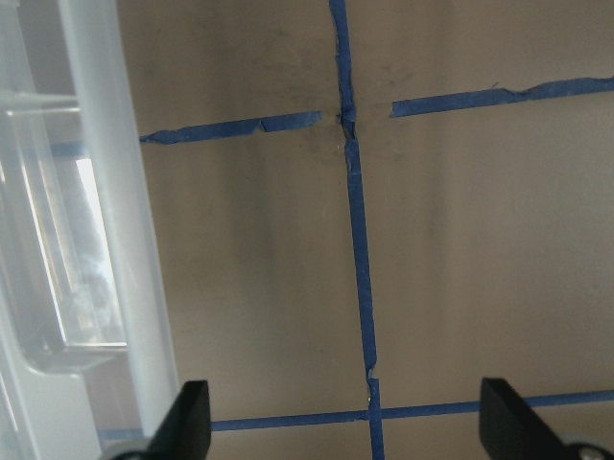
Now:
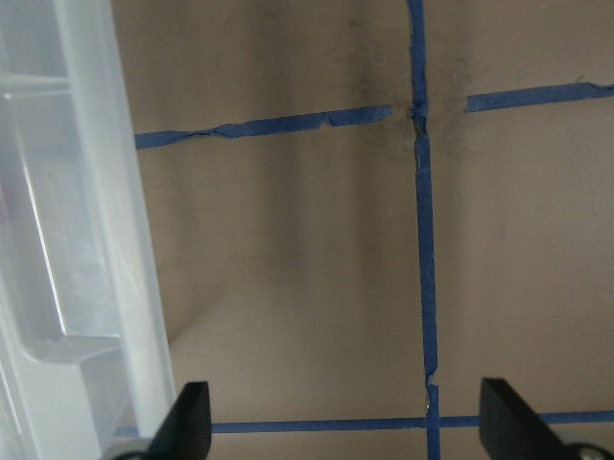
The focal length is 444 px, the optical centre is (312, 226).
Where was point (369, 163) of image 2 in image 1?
[303, 167]
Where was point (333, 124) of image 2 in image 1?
[266, 129]
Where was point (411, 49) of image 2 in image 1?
[337, 57]
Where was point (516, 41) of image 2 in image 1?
[435, 50]
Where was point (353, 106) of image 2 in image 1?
[284, 113]
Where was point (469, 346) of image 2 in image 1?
[405, 340]
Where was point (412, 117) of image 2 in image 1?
[341, 122]
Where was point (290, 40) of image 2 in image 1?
[220, 49]
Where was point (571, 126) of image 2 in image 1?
[489, 130]
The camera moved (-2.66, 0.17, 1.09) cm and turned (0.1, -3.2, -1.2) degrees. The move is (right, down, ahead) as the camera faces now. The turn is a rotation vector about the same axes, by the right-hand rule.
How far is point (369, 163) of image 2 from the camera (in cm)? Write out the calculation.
Match in image 1: (303, 167)
Lens distortion: small
With the camera's turn undone = (303, 167) rotated by (-0.1, 3.2, 1.2) degrees = (329, 168)
Shift in x = 329 - 369 = -40 px
Pixels from centre = 329 - 312 = 17 px
Depth = (focal length × move right - pixels from centre × move ahead) / shift = (444 × (-2.66) - 17 × 1.09) / (-40) = (-1181.04 - 18.53) / (-40) = -1199.57 / (-40) = 30.0 cm
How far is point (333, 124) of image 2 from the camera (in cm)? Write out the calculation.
Match in image 1: (266, 129)
Lens distortion: small
With the camera's turn undone = (266, 129) rotated by (-0.1, 3.2, 1.2) degrees = (293, 130)
Shift in x = 293 - 333 = -40 px
Pixels from centre = 293 - 312 = -19 px
Depth = (focal length × move right - pixels from centre × move ahead) / shift = (444 × (-2.66) - (-19) × 1.09) / (-40) = (-1181.04 - (-20.71)) / (-40) = -1160.33 / (-40) = 29.0 cm
